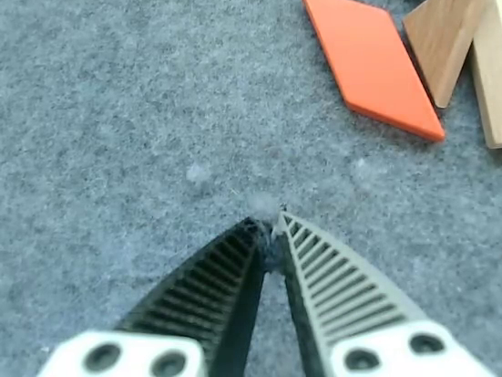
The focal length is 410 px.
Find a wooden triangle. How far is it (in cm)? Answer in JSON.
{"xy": [451, 26], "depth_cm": 13.5}
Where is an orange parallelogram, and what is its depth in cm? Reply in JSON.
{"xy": [368, 63], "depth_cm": 14.3}
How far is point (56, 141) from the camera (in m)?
0.17
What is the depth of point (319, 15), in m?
0.15
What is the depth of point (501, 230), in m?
0.13
